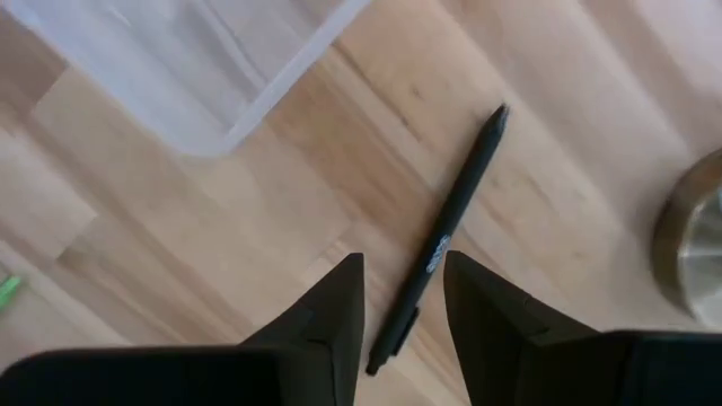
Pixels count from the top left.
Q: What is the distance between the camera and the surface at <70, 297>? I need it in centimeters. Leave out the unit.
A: 18.0
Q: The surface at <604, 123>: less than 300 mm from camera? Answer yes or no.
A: yes
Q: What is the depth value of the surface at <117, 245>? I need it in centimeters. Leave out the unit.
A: 17.6
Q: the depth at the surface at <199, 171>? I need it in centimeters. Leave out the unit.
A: 17.0
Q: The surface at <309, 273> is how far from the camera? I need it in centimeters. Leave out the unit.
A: 18.1
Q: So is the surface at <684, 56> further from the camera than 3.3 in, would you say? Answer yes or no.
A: yes
